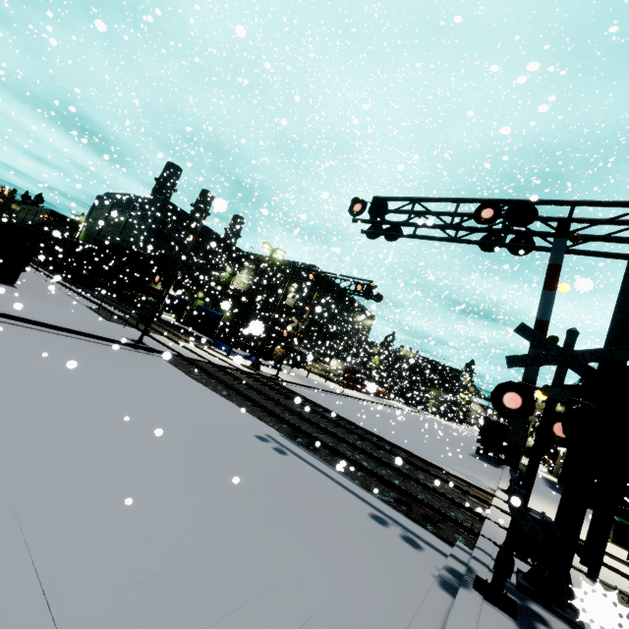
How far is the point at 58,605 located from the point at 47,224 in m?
92.3

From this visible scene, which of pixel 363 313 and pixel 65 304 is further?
pixel 363 313

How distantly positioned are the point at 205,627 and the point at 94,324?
1670 centimetres

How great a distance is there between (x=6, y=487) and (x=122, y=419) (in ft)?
11.0

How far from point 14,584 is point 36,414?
406 cm

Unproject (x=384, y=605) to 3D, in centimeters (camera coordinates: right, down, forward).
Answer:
(105, 434, 469)

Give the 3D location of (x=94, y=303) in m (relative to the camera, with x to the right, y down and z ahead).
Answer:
(-17.21, -0.89, 24.64)

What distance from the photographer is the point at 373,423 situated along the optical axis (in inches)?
919

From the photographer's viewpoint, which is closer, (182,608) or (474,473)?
(182,608)

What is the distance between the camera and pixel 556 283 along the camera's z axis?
6.57m

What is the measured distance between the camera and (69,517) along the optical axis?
4.00 m

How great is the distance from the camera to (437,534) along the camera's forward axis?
7.97m

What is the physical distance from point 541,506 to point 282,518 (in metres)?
16.4

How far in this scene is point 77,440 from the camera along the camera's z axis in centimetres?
574

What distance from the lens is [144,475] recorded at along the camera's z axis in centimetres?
554

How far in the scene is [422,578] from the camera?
579 centimetres

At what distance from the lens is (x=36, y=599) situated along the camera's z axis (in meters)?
2.94

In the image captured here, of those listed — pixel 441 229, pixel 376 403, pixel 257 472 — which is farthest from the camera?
pixel 376 403

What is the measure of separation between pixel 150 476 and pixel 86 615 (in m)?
2.71

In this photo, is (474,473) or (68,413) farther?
(474,473)

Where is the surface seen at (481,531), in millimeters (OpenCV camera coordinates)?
(4602, 5986, 8688)

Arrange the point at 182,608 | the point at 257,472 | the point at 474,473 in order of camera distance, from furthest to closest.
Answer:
the point at 474,473 > the point at 257,472 > the point at 182,608

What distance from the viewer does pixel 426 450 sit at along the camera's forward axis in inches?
802
